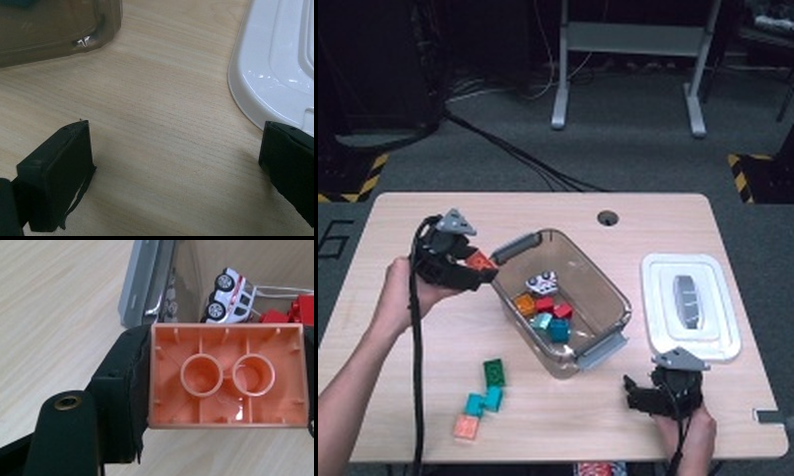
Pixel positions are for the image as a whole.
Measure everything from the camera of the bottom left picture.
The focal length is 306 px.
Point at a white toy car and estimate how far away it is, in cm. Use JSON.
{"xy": [229, 297], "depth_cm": 26.5}
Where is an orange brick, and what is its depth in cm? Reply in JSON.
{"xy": [226, 375], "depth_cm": 9.4}
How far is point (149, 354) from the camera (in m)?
0.094
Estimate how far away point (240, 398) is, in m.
0.093
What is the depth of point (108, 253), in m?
0.351
